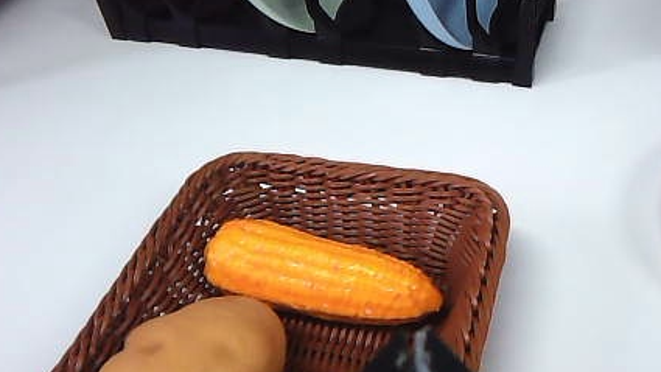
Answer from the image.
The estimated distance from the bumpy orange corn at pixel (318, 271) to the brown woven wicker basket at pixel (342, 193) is 6.5 centimetres.
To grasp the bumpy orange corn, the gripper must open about 4.2 centimetres.
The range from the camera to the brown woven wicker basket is 42.2 centimetres.
